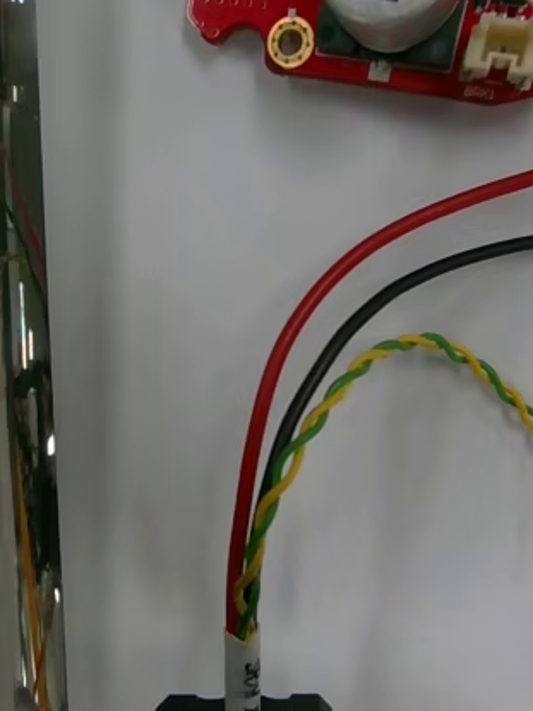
| depth of pixel (511, 545) | 11.0 cm. |
| pixel (410, 388) distance to camera | 10.5 cm. |
| pixel (311, 52) depth value | 8.9 cm. |
| pixel (496, 117) camera depth | 9.4 cm. |
| pixel (453, 167) distance to camera | 9.6 cm. |
